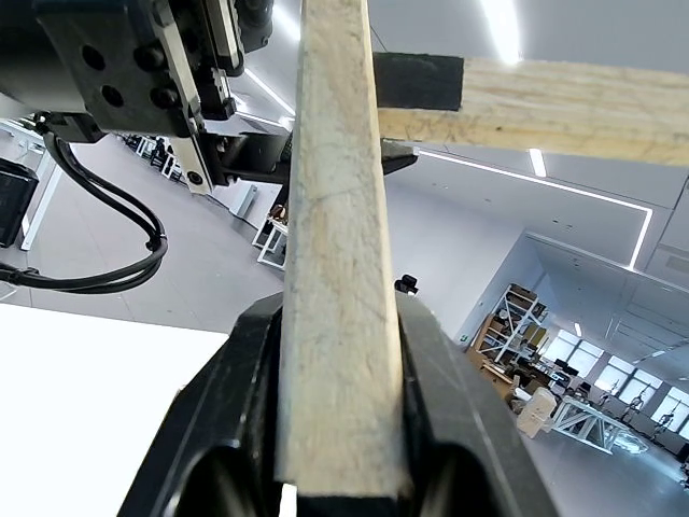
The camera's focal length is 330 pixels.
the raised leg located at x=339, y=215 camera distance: 7.1 centimeters
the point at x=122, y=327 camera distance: 61.0 centimeters
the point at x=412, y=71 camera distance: 10.8 centimeters
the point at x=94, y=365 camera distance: 49.1 centimeters
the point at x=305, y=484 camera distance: 6.0 centimeters
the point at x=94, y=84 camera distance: 9.2 centimeters
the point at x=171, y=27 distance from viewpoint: 8.9 centimeters
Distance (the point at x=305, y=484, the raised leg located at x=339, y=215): 5.3 centimeters
